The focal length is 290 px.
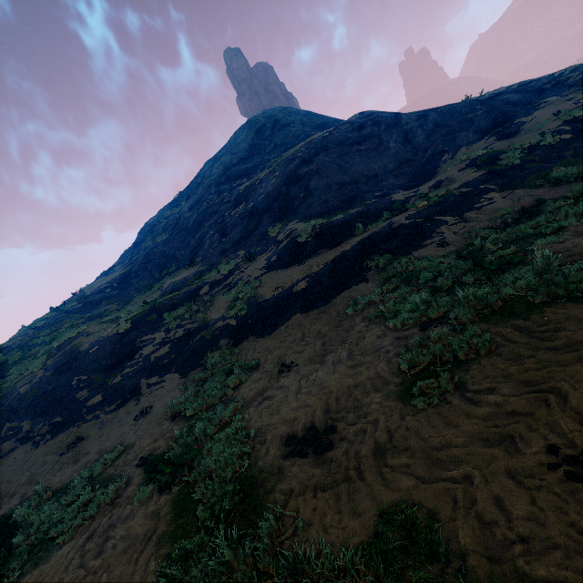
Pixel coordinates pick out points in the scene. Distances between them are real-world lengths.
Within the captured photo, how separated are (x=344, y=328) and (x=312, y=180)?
46.8 ft

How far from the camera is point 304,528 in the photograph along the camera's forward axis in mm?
2967

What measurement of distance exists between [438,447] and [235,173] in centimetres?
3381

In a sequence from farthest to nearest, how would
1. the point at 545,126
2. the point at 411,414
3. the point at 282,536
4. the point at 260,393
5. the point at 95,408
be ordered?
the point at 545,126
the point at 95,408
the point at 260,393
the point at 411,414
the point at 282,536

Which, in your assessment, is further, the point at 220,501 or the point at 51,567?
the point at 51,567

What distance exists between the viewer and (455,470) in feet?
9.05

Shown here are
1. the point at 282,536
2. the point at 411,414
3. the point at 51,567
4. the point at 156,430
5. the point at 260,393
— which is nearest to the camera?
the point at 282,536

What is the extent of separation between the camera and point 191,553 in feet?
10.8

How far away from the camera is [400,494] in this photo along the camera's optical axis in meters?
2.80

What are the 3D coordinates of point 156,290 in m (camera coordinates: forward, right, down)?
(21.59, -10.02, -0.10)

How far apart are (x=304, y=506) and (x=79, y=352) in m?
15.8

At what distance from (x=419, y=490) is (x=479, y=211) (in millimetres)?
11595

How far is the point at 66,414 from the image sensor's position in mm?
11703

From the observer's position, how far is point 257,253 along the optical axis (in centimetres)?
1717

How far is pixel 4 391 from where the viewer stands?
605 inches

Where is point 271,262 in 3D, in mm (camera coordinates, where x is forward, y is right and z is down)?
(14898, -1001, -1467)

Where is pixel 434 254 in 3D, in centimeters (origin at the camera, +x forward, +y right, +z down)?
(983, 484, -124)

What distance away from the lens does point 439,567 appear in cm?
213

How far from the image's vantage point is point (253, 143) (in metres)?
35.0

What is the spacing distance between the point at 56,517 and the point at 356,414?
6617mm

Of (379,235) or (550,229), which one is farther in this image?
(379,235)

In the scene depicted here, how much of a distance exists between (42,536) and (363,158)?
76.3 ft

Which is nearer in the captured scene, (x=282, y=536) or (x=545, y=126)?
(x=282, y=536)
